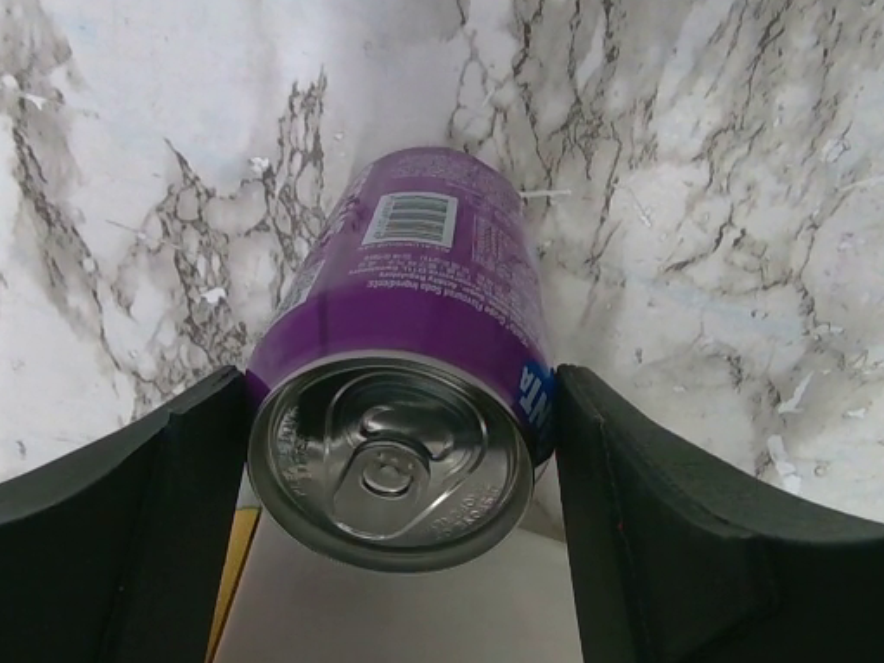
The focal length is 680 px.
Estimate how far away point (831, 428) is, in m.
0.263
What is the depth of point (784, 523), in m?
0.064
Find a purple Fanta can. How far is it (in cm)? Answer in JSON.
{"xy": [400, 374], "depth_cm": 12.2}
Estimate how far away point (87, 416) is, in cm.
28.4
